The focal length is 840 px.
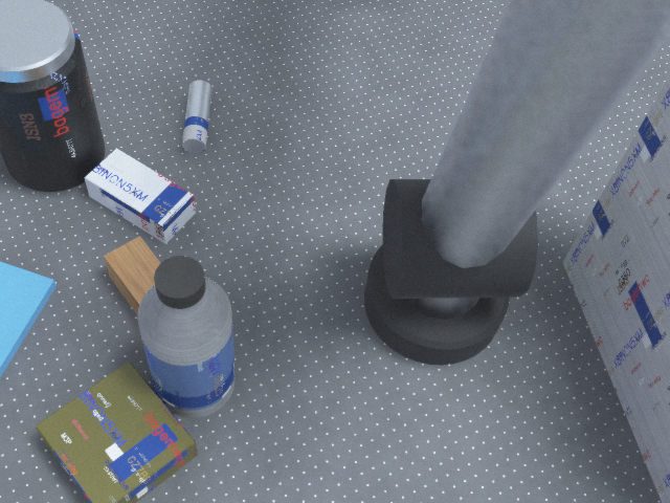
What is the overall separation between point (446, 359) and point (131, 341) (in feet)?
0.793

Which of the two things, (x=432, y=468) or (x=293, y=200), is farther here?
(x=293, y=200)

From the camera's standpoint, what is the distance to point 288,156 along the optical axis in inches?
29.70

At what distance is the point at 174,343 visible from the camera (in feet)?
1.717

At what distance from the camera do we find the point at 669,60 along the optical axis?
2.826 feet

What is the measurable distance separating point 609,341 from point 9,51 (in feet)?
1.626

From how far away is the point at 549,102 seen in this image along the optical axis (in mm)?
372

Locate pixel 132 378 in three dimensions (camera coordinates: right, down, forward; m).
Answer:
(-0.144, 0.090, 0.598)

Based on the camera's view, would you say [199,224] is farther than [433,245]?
Yes

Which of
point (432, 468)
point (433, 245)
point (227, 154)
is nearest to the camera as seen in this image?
point (433, 245)

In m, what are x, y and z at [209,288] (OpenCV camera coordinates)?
(-0.079, 0.023, 0.530)

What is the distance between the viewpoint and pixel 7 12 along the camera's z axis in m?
0.623

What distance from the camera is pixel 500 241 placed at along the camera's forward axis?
52.5 centimetres

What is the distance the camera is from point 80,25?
32.41 inches

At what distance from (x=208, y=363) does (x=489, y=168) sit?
227mm

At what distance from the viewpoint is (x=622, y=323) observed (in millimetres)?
628

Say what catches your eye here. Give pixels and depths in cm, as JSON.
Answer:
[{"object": "bottle", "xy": [187, 339], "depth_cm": 52.2}, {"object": "box", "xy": [117, 439], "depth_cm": 57.3}, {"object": "battery", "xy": [197, 117], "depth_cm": 74.3}]

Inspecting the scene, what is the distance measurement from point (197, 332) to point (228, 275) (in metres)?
0.163
